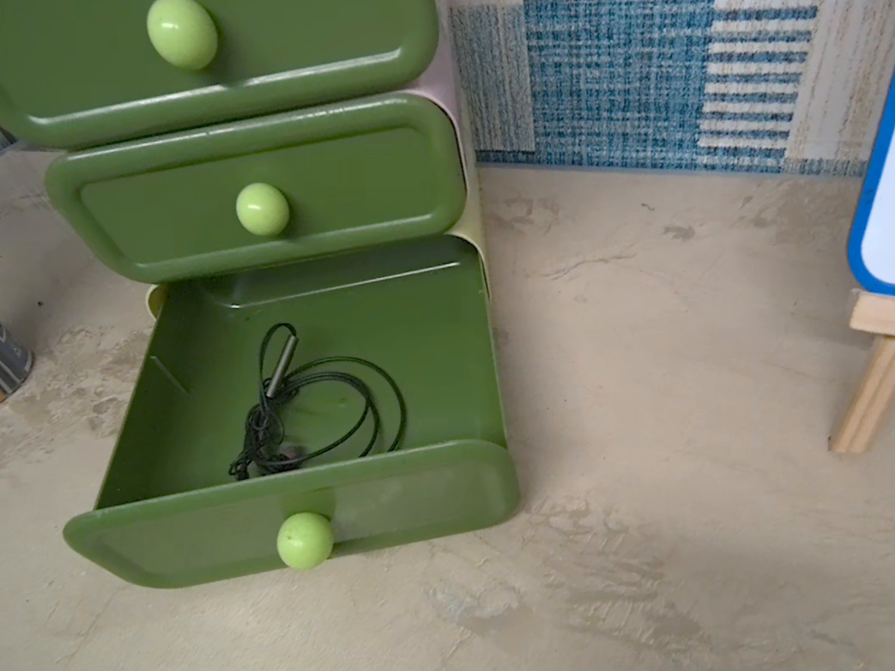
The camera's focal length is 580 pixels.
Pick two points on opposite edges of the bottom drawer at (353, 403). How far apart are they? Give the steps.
Physical span: about 20.7 cm
Endpoints: (115, 445), (496, 378)
Span in the image = sqrt((496 - 115)^2 + (445 - 378)^2) = 387 px
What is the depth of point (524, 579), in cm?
28.4
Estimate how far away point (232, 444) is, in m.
0.353
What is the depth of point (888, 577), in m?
0.263
